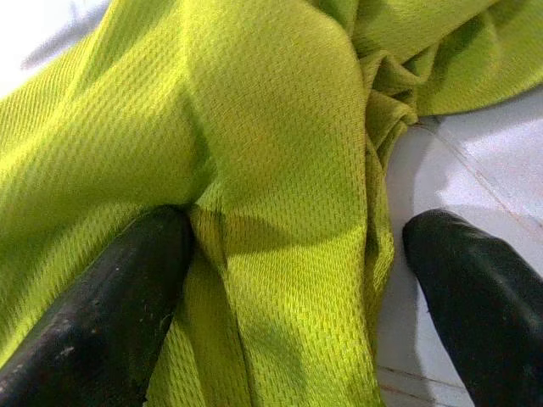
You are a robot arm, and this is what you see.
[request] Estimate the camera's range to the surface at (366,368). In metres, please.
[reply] 0.070 meters
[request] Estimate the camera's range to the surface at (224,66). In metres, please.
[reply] 0.076 meters
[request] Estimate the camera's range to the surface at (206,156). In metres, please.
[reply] 0.084 meters
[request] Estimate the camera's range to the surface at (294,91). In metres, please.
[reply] 0.079 meters
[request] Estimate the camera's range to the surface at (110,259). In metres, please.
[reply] 0.068 meters
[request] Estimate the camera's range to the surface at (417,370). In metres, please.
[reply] 0.088 meters
